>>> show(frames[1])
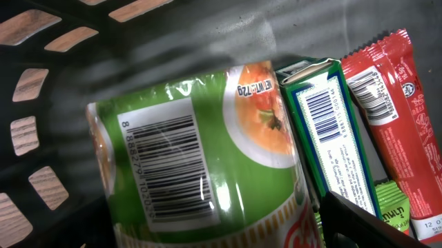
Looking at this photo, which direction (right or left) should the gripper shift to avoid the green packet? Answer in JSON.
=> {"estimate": "left"}
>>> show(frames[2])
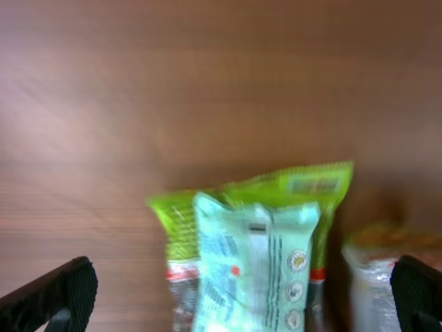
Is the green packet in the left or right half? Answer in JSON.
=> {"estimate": "right"}
